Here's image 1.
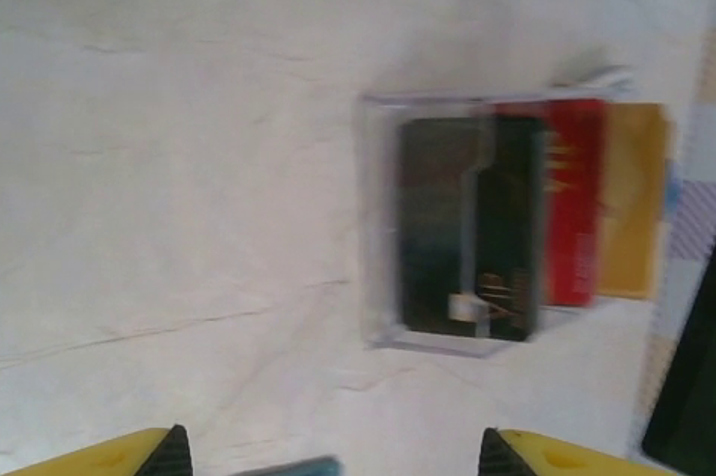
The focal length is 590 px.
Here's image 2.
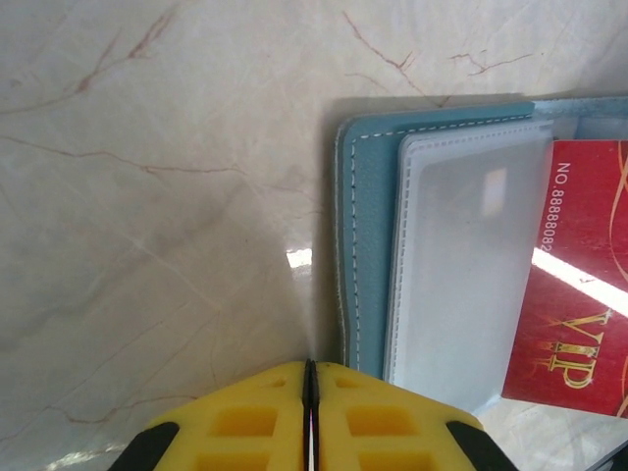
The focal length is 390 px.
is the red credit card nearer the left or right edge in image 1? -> right
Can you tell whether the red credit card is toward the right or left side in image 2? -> right
